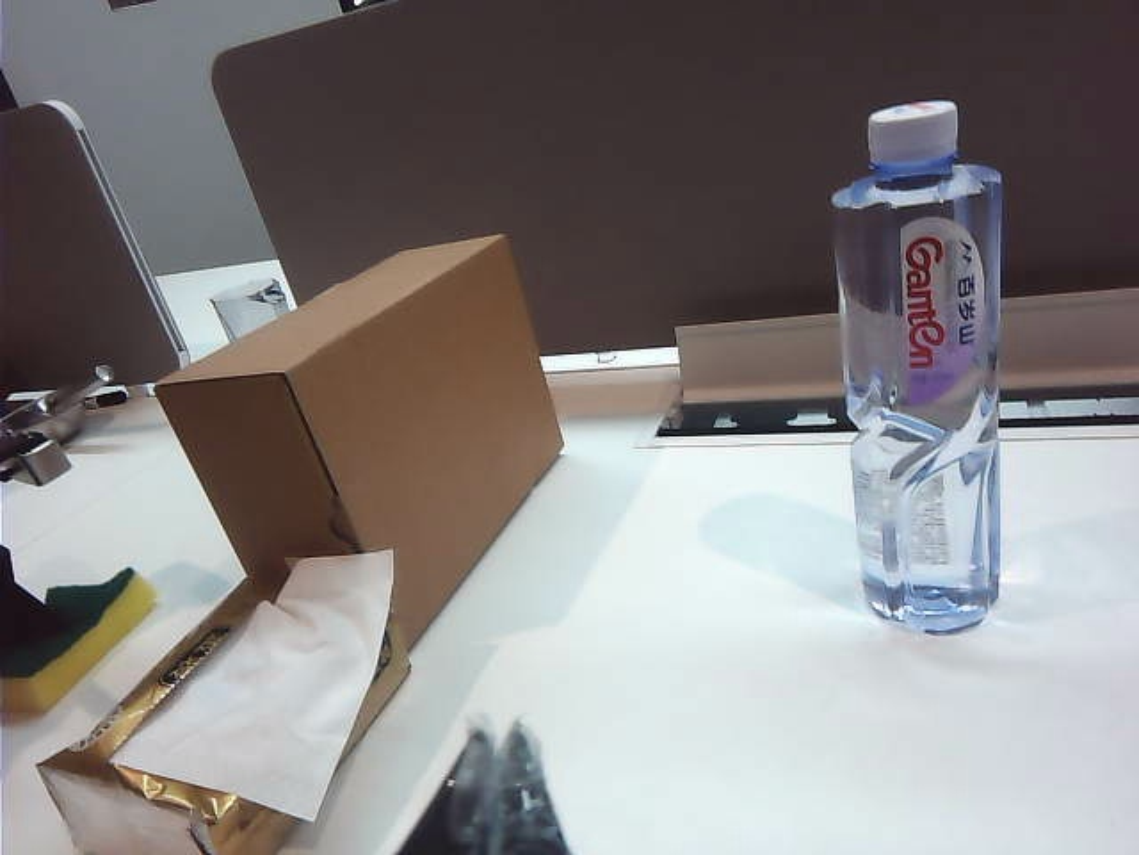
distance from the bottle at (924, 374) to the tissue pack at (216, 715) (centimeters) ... 33.1
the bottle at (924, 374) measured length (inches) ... 9.2
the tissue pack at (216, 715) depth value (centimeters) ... 35.2
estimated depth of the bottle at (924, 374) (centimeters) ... 32.6
